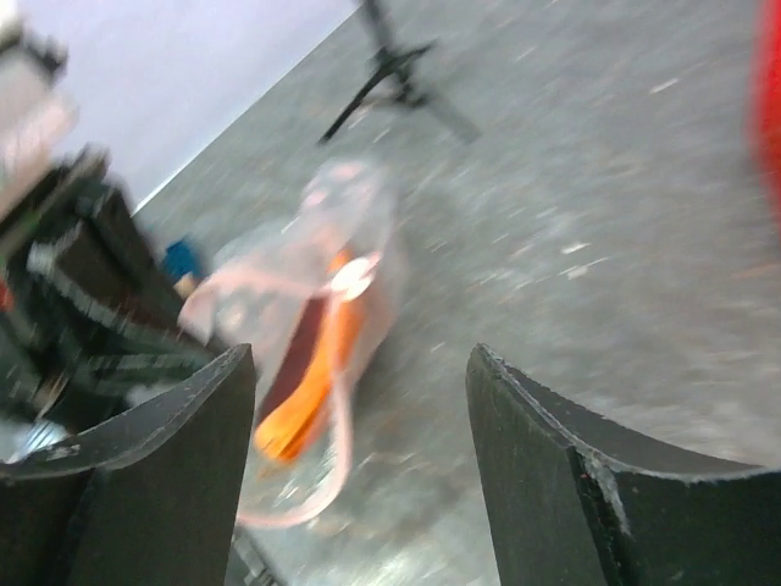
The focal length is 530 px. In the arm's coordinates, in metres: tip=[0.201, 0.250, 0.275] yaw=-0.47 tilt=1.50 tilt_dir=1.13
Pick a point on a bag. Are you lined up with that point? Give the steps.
Bag: at (298, 298)
Where the gripper would land if lowered straight down: (489, 529)
Offset right in the picture ≈ -0.056 m
Offset up in the picture ≈ 0.073 m
Picture right, in the arm's axes = (cos(yaw), sin(yaw)) = (cos(-0.47), sin(-0.47)) = (0.892, -0.453)
Picture up, in the arm's axes = (-sin(yaw), cos(yaw)) = (0.453, 0.892)
Move = offset right * picture right + offset up * picture up = -0.056 * (0.892, -0.453) + 0.073 * (0.453, 0.892) = (-0.017, 0.090) m
Target = tip + move = (0.201, 0.250) + (-0.017, 0.090) = (0.184, 0.340) m
Distance to move = sqrt((-0.017)^2 + 0.090^2) = 0.092 m
Lined up (within 0.02 m)? 0.092 >= 0.02, so no
